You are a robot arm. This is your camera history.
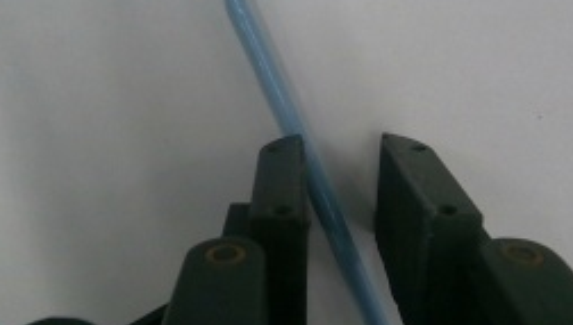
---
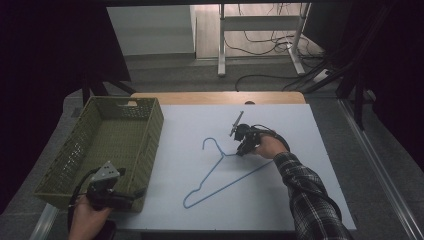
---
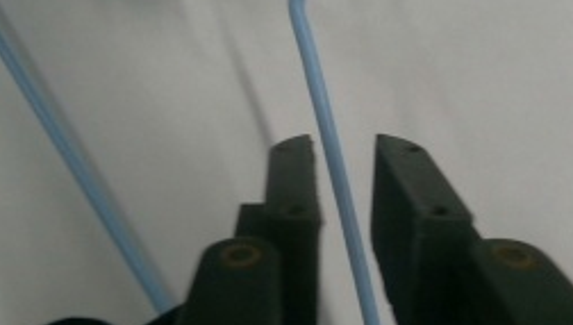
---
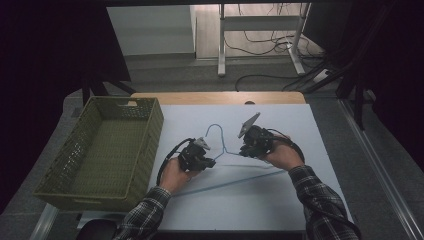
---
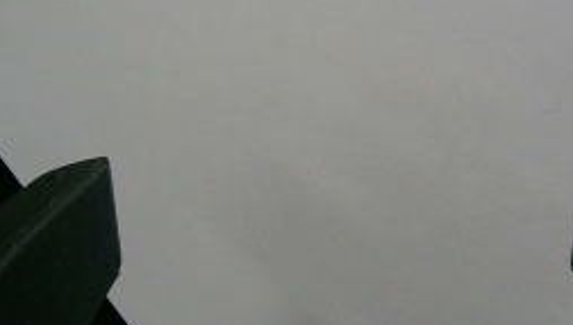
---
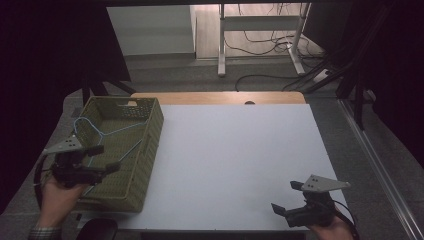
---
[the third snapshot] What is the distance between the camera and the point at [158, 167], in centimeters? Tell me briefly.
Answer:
Close to 18.2 centimeters.
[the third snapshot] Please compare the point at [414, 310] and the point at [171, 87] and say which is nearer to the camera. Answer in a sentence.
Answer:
The point at [414, 310] is nearer the lens.
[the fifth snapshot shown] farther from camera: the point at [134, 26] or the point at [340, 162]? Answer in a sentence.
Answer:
The point at [134, 26], it's more distant.
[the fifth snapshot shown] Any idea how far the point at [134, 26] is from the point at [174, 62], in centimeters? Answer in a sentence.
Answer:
They're about 4.7 centimeters apart.
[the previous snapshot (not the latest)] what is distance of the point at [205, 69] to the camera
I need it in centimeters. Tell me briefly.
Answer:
28.7 centimeters or so.
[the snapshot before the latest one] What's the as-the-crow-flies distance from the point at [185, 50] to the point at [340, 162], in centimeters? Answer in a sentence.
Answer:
It's about 12.4 centimeters.
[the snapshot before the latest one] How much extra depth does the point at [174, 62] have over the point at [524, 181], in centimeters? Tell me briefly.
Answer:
by 7.6 centimeters
